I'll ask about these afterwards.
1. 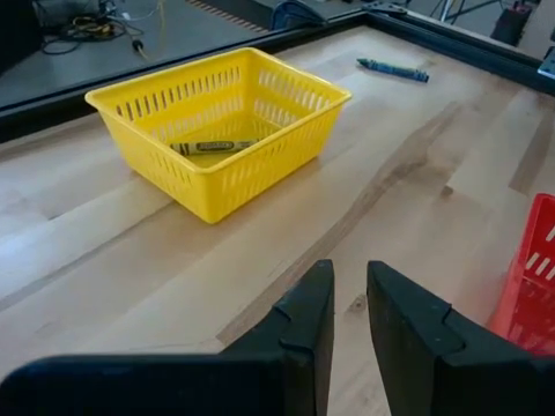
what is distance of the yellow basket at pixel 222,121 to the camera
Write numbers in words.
Three hundred thirty-seven millimetres.
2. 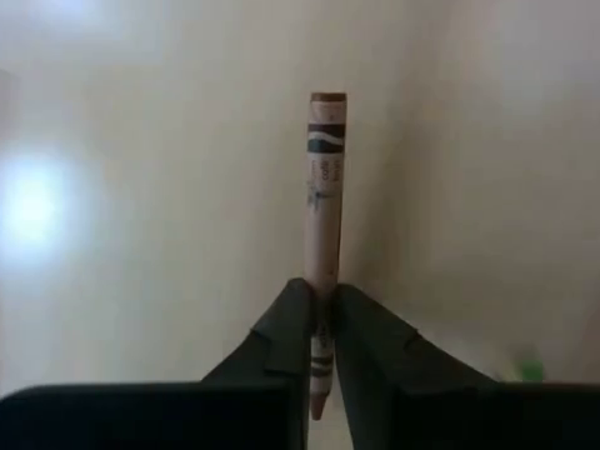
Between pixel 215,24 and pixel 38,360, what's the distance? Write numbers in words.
One hundred fifty-five millimetres.
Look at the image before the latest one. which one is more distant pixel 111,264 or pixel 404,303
Pixel 111,264.
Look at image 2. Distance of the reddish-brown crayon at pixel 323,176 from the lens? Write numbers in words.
Ninety millimetres.
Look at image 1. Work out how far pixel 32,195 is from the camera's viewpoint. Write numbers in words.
Two hundred sixty millimetres.
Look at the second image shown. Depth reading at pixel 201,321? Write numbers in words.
One hundred thirty-five millimetres.
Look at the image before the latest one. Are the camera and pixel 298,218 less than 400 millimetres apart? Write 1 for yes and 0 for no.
1
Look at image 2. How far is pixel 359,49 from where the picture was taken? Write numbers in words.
One hundred four millimetres.
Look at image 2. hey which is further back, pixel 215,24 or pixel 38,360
Pixel 38,360.
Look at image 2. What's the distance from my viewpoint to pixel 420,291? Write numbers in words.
One hundred nine millimetres.
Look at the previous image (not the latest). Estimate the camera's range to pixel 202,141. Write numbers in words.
Three hundred seventeen millimetres.
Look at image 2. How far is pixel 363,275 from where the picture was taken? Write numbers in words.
One hundred thirteen millimetres.
